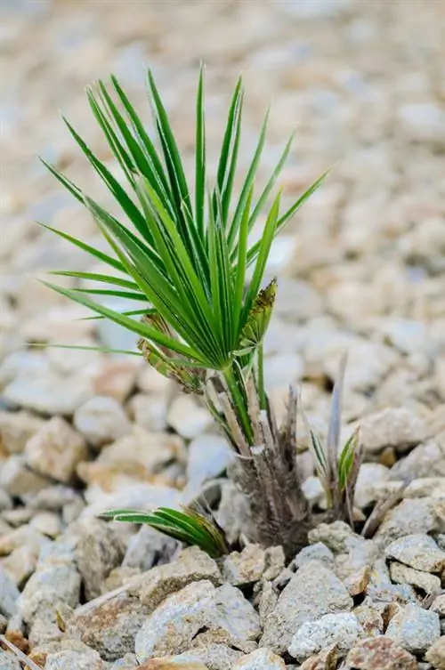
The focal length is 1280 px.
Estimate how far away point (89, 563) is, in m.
1.17
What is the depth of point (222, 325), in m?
1.00
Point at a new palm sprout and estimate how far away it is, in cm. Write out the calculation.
Position in the image: (197, 283)
Edges: (115, 80), (289, 550)
Size in pixels = √((289 - 115)² + (550 - 80)²) = 501 px
Actual size ≈ 40.7 cm
Distance from the camera = focal length × actual size / size in pixels = 1280 × 40.7 / 501 = 104.0 cm
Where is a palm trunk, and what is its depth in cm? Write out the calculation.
Position in the image: (266, 465)
Edges: (230, 376), (291, 556)
Size in pixels = √((291 - 230)² + (556 - 376)²) = 190 px
Actual size ≈ 16.4 cm
Distance from the camera = focal length × actual size / size in pixels = 1280 × 16.4 / 190 = 110.5 cm
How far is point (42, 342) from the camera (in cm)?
156.6
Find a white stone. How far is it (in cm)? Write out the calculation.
Position in the image: (56, 450)
Edges: (55, 416), (57, 480)
Size in pixels = √((57 - 55)² + (480 - 416)²) = 64 px
Actual size ≈ 6.8 cm
Distance from the camera = focal length × actual size / size in pixels = 1280 × 6.8 / 64 = 136.0 cm
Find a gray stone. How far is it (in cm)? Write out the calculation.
Position in the image: (196, 618)
Edges: (136, 636), (251, 605)
Size in pixels = √((251 - 136)² + (636 - 605)²) = 119 px
Actual size ≈ 9.7 cm
Distance from the camera = focal length × actual size / size in pixels = 1280 × 9.7 / 119 = 104.3 cm
